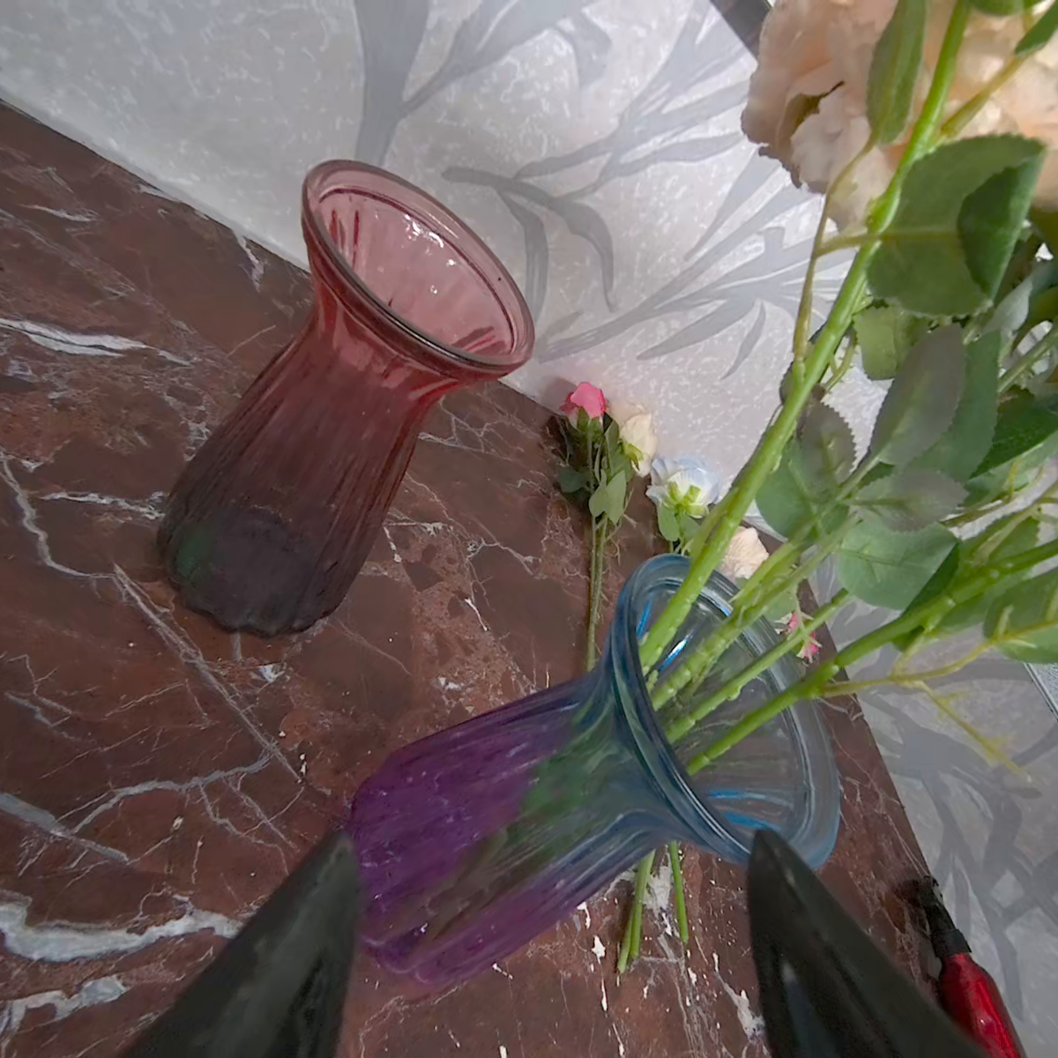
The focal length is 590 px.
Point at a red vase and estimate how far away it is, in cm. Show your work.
Position in the image: (245, 575)
Edges: (261, 631), (442, 207)
Apparent size = √((442 − 261)² + (631 − 207)²) = 461 px
Physical size ≈ 22.0 cm
Distance from the camera = focal length × physical size / apparent size = 590 × 22.0 / 461 = 28.2 cm
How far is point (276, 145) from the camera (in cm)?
49.8
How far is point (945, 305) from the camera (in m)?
0.134
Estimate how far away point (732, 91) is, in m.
0.509
